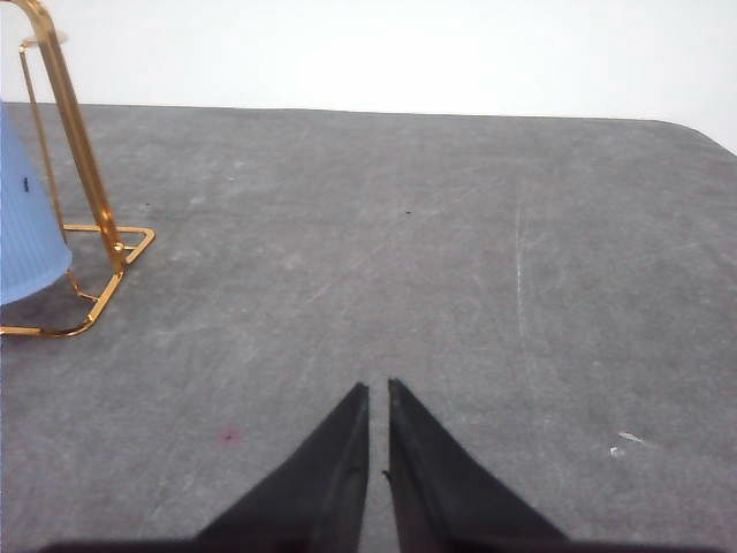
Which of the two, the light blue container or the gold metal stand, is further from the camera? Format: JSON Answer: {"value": "gold metal stand"}
